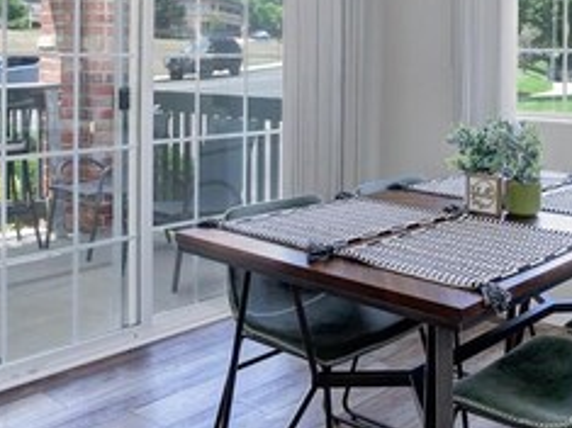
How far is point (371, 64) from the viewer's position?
4.14 meters

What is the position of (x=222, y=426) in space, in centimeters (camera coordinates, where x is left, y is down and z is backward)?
(16, 55, -225)

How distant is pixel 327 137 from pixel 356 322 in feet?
5.56

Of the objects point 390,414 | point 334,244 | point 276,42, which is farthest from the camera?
point 276,42

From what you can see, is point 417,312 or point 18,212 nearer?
point 417,312

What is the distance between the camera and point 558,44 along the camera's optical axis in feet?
11.6

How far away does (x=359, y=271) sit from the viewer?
5.90ft

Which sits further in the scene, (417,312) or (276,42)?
(276,42)

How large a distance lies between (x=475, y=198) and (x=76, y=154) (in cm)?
168

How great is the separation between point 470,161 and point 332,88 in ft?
5.56

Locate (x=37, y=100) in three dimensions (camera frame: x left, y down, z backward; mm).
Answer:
(933, -440, -3092)

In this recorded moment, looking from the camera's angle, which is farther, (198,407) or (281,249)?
(198,407)

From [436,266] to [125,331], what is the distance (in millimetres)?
2020

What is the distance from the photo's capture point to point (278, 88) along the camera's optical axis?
385 centimetres

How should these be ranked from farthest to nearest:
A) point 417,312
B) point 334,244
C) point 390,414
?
point 390,414 > point 334,244 > point 417,312

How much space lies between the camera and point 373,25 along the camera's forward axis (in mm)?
4106

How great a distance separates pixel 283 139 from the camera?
3.80 metres

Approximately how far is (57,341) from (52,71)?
1.06 meters

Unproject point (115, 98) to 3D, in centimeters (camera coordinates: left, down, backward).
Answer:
(69, -48, -332)

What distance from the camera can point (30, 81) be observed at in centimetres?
306

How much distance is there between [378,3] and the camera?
4093 mm

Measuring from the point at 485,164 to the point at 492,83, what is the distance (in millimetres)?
1447

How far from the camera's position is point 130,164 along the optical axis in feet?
11.2
